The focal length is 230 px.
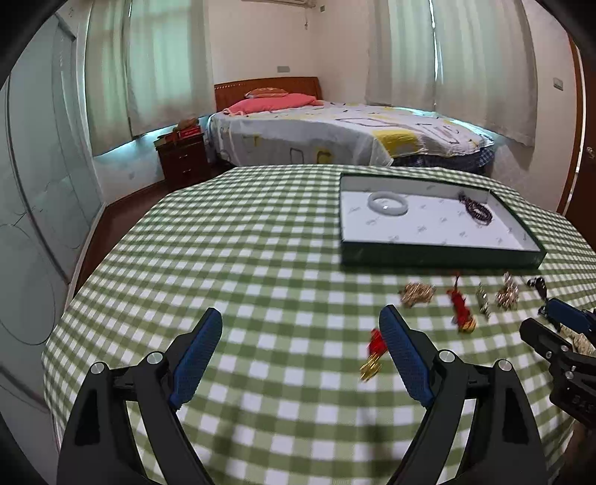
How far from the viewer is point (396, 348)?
3.44 inches

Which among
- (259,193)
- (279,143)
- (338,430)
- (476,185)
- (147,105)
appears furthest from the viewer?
(147,105)

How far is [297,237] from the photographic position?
1.004 ft

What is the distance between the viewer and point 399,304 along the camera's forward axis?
207 mm

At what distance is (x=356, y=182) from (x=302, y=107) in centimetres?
202.8

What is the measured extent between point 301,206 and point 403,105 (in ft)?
6.526

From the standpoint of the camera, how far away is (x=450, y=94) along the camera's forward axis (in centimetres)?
121.1

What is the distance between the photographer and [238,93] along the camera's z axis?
2.009 m

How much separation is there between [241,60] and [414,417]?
9.647 ft

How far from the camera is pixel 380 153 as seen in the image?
0.593 m

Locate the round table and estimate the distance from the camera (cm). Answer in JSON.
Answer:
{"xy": [224, 261], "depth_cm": 27.6}

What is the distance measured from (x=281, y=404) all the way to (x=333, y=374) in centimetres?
4.7

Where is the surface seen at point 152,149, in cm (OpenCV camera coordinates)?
(-152.5, -102.9, 181.9)

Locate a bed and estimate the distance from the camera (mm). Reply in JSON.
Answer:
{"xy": [335, 126], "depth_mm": 688}

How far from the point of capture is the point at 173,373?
63 millimetres

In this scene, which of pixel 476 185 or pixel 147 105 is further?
pixel 147 105

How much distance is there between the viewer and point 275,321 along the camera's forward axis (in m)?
0.204

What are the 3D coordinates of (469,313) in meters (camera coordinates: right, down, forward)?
(0.168, 0.064, 0.175)

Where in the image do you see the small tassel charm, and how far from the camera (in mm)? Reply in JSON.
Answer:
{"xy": [373, 354], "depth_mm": 165}

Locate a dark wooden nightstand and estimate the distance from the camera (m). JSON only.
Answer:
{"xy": [182, 156], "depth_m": 1.771}

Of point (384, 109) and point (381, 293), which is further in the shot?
point (384, 109)
